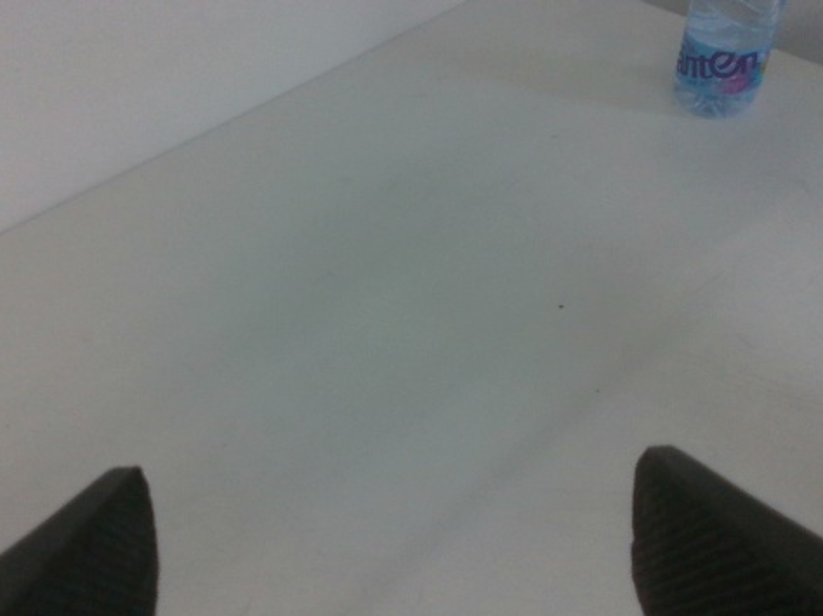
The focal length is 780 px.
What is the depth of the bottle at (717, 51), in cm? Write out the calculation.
Real size: about 6.0 cm
Edge pixels: (683, 44), (766, 63)
Size in pixels = sqrt((766 - 683)^2 + (63 - 44)^2) = 85 px
Depth = focal length * real size / size in pixels = 780 * 6.0 / 85 = 55.1 cm
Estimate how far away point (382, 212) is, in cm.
56.6
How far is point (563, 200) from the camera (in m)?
0.557
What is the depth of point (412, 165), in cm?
60.2
